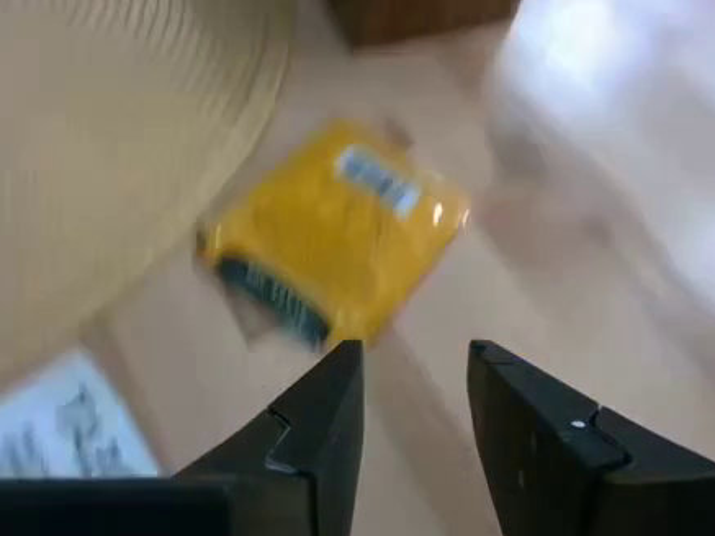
> Do you know how wide the glossy yellow sachet seen at <326, 242> is?
Around 6.1 centimetres across.
